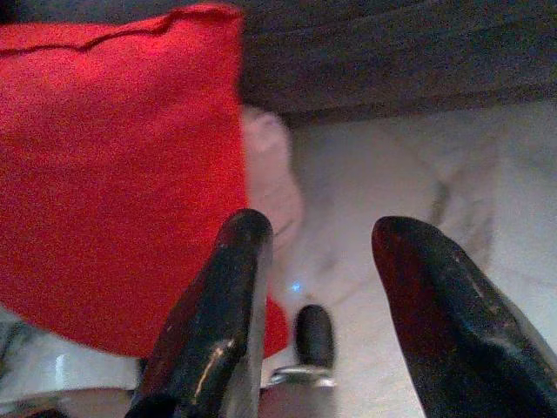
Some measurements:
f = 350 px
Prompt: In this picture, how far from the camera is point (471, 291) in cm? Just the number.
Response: 6.3

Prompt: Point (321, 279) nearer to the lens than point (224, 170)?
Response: No.

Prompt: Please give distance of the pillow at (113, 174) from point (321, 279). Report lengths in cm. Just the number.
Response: 46.0

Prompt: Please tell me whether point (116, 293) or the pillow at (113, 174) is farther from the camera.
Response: point (116, 293)

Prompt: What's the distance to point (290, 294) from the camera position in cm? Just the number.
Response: 65.4

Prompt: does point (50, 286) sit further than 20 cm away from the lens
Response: Yes.

